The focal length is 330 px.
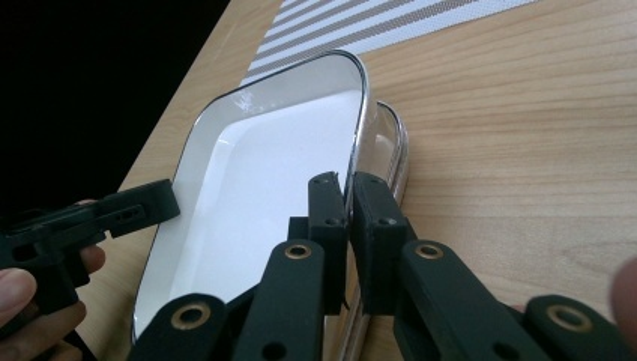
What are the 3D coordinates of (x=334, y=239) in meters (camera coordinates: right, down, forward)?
(0.004, 0.014, 0.076)

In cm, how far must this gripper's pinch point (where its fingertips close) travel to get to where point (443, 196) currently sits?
5.1

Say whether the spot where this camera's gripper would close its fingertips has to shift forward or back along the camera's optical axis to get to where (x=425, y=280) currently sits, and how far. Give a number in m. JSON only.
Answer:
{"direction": "back", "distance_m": 0.052}

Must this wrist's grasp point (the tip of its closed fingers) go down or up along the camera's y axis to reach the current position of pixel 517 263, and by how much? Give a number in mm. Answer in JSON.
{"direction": "down", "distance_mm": 22}

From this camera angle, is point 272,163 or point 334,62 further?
point 272,163

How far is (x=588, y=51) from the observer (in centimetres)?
12.8

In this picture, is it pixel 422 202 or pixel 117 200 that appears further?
pixel 117 200

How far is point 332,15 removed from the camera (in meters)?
0.278

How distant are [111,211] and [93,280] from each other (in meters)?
0.206

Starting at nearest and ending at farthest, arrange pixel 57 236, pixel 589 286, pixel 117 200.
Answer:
pixel 589 286 → pixel 57 236 → pixel 117 200

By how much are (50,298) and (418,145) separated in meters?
0.216

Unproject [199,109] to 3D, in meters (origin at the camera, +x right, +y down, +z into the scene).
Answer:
(-0.136, -0.081, 0.374)

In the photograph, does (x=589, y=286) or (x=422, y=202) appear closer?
(x=589, y=286)

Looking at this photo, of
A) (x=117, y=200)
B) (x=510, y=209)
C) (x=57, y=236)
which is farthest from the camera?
(x=117, y=200)

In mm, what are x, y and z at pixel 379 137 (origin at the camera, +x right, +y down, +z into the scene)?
(22, -15, 118)

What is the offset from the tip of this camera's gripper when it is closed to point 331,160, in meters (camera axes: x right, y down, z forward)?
(-0.002, -0.016, 0.045)

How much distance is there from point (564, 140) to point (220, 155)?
0.188 m

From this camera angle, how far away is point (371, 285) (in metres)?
0.076

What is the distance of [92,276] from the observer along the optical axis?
0.347 m

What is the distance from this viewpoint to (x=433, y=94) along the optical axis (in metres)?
0.167

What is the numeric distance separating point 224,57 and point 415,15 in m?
0.269

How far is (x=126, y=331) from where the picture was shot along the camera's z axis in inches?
9.83

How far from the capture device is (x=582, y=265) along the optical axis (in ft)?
0.323

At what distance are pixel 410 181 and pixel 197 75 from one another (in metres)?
0.381

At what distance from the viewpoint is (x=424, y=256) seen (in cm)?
6.8

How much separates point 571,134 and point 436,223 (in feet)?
0.190

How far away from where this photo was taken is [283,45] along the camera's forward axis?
311 millimetres
